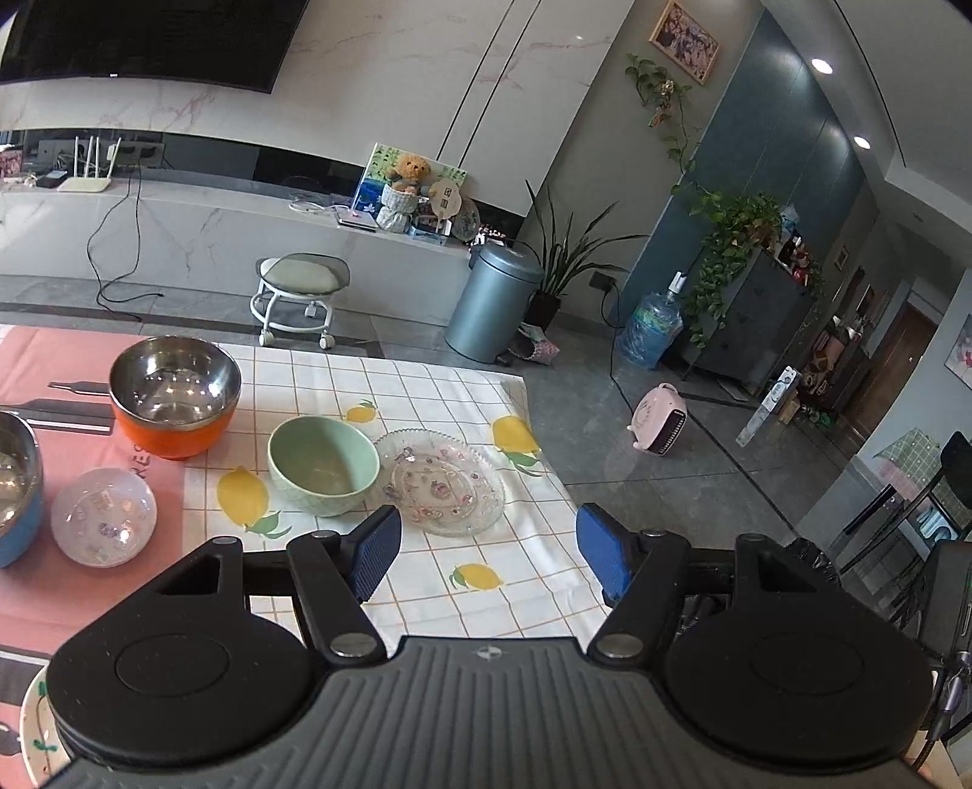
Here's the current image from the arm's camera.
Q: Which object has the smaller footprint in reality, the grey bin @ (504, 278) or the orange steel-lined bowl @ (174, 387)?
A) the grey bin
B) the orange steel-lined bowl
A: B) the orange steel-lined bowl
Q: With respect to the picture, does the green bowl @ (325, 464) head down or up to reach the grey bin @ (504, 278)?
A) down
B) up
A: B) up
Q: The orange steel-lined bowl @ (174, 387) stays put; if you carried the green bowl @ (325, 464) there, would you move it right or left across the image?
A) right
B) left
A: B) left
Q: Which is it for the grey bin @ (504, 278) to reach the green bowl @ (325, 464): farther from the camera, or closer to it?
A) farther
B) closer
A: B) closer
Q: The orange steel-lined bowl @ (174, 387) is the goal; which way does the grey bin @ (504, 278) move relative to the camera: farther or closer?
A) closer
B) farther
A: A) closer
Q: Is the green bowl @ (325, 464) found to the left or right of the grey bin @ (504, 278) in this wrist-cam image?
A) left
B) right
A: A) left
